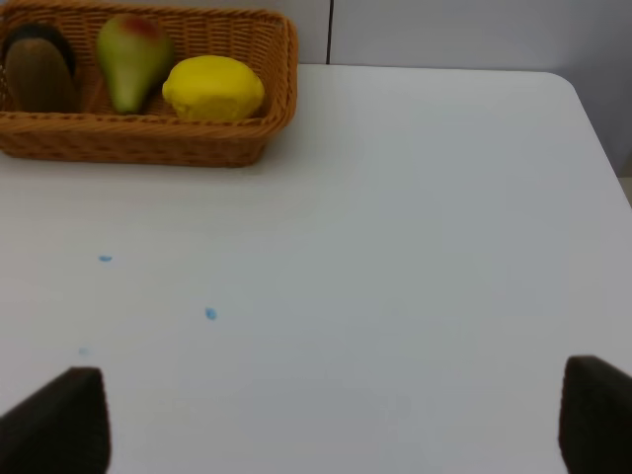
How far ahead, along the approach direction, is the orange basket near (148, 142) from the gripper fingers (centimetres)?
Looks like 40.6 centimetres.
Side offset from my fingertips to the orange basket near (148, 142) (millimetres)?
My estimate is 133 millimetres to the left.
